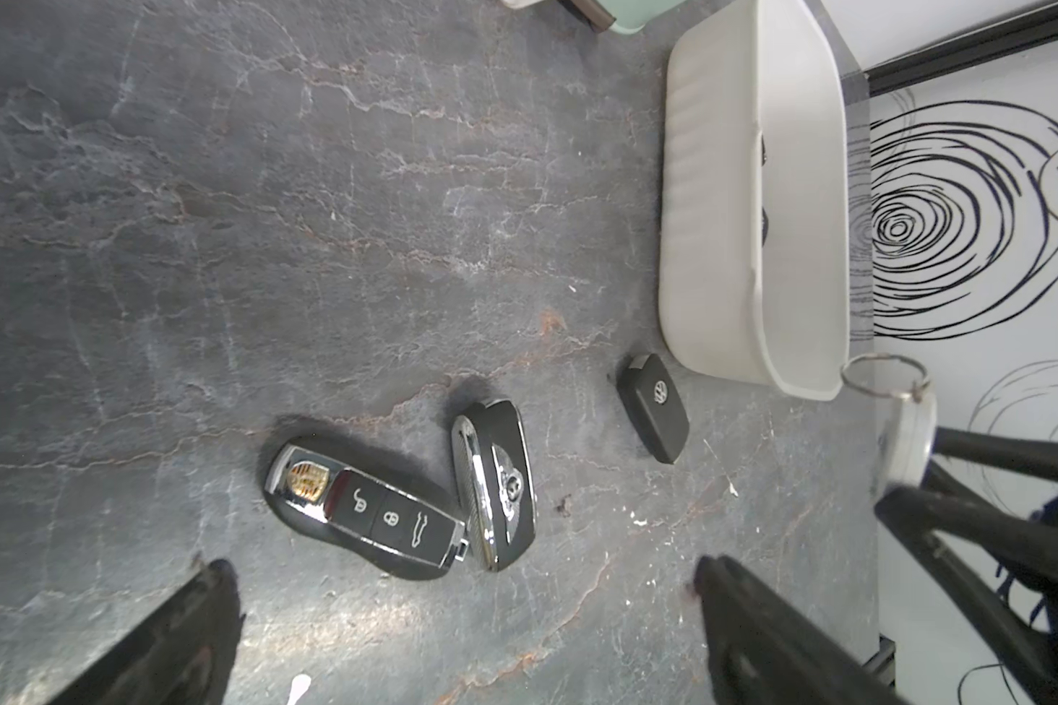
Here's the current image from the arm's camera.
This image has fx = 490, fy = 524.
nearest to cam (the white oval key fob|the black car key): the white oval key fob
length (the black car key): 6.6cm
